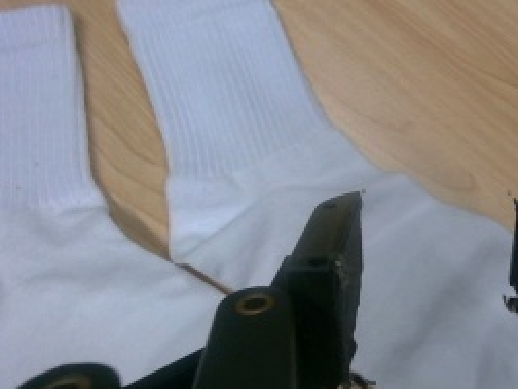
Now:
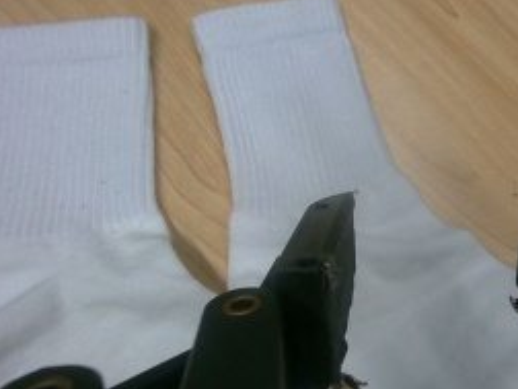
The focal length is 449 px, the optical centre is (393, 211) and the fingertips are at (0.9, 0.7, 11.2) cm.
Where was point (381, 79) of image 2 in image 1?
[309, 43]
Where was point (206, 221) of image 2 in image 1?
[145, 191]
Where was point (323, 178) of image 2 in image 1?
[257, 137]
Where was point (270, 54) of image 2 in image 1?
[196, 29]
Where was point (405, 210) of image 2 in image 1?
[342, 161]
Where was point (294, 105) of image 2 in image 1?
[224, 74]
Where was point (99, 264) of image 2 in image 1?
[37, 239]
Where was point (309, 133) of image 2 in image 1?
[240, 98]
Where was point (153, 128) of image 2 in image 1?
[85, 110]
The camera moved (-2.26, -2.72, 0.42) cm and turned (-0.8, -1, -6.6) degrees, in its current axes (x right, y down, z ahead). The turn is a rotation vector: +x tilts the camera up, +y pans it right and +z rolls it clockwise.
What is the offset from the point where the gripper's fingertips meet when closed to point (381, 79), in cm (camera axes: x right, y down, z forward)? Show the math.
Match in image 1: (309, 43)
Lens distortion: small
Without the rotation = (309, 43) rotated by (0.8, 1, 6.6) degrees = (337, 28)
Shift in y = 28 - 79 = -51 px
Pixels from centre = 28 - 211 = -183 px
Depth = (focal length × move down - pixels from centre × move ahead) / shift = (449 × (-2.72) - (-183) × 0.42) / (-51) = (-1221.28 - (-76.86)) / (-51) = -1144.42 / (-51) = 22.4 cm
Right of the camera = (x - centre x) × depth / focal length = (381 - 393) × 22.4 / 449 = -0.6 cm
Down from the camera = (y - centre y) × depth / focal length = (79 - 211) × 22.4 / 449 = -6.6 cm
From the fingertips = (right, down, depth) - fingertips = (-0.6, -6.6, 22.4) - (0.9, 0.7, 11.2) = (-1.5, -7.3, 11.2) cm
Would the fingertips close on that exact spot? no
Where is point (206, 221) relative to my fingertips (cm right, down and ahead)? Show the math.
Match in image 1: (145, 191)
Lens distortion: small
Without the rotation = (145, 191) rotated by (0.8, 1, 6.6) degrees = (159, 157)
Shift in y = 157 - 221 = -64 px
Pixels from centre = 157 - 211 = -54 px
Depth = (focal length × move down - pixels from centre × move ahead) / shift = (449 × (-2.72) - (-54) × 0.42) / (-64) = (-1221.28 - (-22.68)) / (-64) = -1198.6 / (-64) = 18.7 cm
Right of the camera = (x - centre x) × depth / focal length = (206 - 393) × 18.7 / 449 = -7.8 cm
Down from the camera = (y - centre y) × depth / focal length = (221 - 211) × 18.7 / 449 = 0.4 cm
From the fingertips = (right, down, depth) - fingertips = (-7.8, 0.4, 18.7) - (0.9, 0.7, 11.2) = (-8.7, -0.3, 7.5) cm
Would the fingertips close on that exact spot? no
